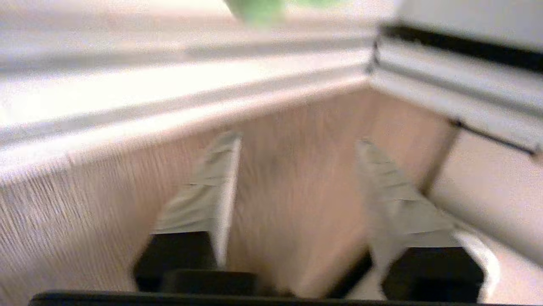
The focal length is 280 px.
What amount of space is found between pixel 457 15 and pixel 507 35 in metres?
0.064

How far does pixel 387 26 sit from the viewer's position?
0.432 meters

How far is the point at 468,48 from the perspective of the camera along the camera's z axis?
0.369 m

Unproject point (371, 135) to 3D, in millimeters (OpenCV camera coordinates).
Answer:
(290, -63, 806)

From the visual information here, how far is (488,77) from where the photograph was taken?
339 millimetres

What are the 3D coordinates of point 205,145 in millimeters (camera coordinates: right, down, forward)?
(-88, -16, 363)

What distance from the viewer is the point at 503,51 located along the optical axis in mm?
343

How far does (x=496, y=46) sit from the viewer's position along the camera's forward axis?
0.347 m

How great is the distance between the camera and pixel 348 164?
0.768m

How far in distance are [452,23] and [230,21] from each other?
1.057 feet

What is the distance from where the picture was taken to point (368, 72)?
0.453m

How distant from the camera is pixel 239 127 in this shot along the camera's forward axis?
0.396 metres

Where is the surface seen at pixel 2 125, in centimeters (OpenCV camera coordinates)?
(-15.7, -1.9, 15.9)

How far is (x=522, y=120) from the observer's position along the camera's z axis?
0.332m
